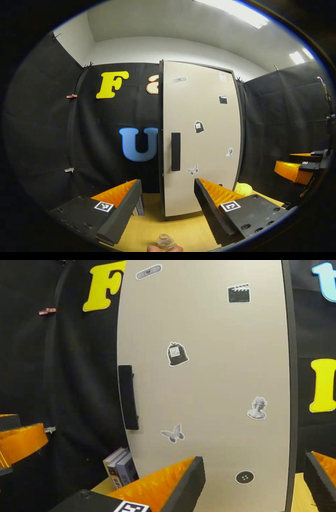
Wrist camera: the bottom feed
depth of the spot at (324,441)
The depth of the spot at (324,441) is 0.937m.
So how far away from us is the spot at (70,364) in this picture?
The range from the camera to the spot at (70,364) is 0.839m.
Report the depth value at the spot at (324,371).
The spot at (324,371) appears at a camera distance of 0.869m.
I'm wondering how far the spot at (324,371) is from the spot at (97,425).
In the real scene, the spot at (97,425) and the spot at (324,371) are separated by 1.135m, point to point.
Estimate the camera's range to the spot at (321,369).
The distance between the lens and the spot at (321,369) is 0.870m.
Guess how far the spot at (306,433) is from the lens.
The camera is separated from the spot at (306,433) by 0.953m.
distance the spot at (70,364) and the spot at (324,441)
The real-world distance between the spot at (70,364) and the spot at (324,441) is approximately 1.373m.
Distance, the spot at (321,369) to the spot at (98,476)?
The Euclidean distance from the spot at (321,369) to the spot at (98,476) measures 1.275m.
